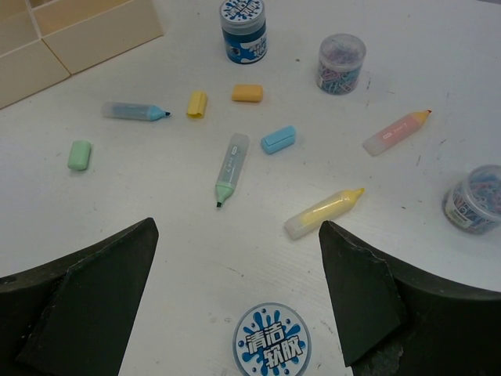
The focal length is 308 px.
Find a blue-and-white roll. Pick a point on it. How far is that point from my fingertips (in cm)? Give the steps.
Where the fingertips would meet: pixel (237, 226), depth ≈ 14.9 cm
Blue-and-white roll: pixel (272, 343), depth ≈ 24.6 cm
Forward = object depth − fingertip depth = 24.6 − 14.9 = 9.7 cm
Right of the fingertips ≈ 2.3 cm
Down from the fingertips ≈ 10.5 cm
Straight-line distance = √(forward² + right² + down²) = √(9.7² + 2.3² + 10.5²) = 14.5 cm
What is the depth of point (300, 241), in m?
0.350
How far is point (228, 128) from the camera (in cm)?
42.5
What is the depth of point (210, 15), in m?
0.527
